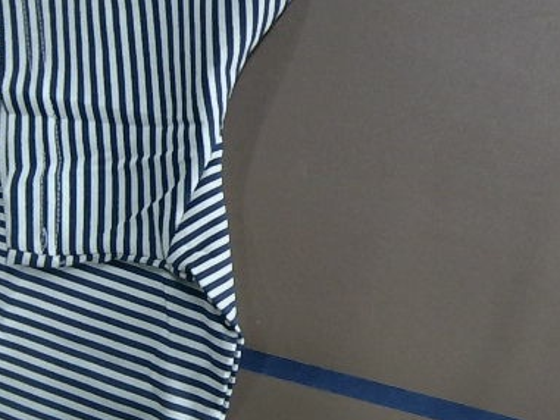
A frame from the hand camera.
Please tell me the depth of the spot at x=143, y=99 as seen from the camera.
About 32 centimetres.
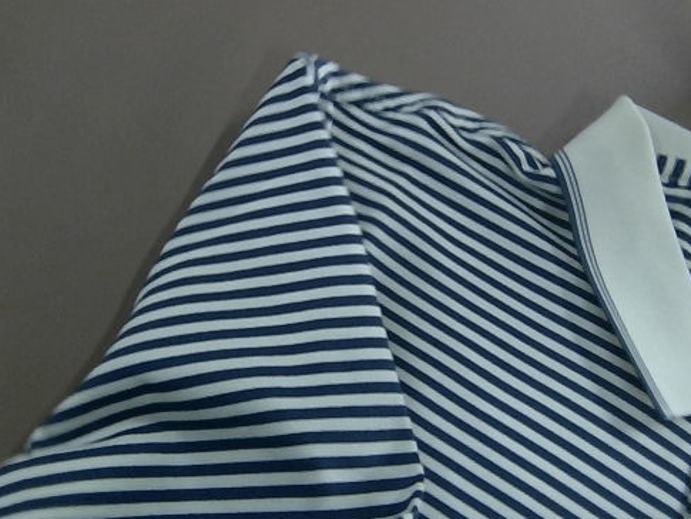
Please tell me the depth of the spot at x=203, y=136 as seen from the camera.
About 23 centimetres.
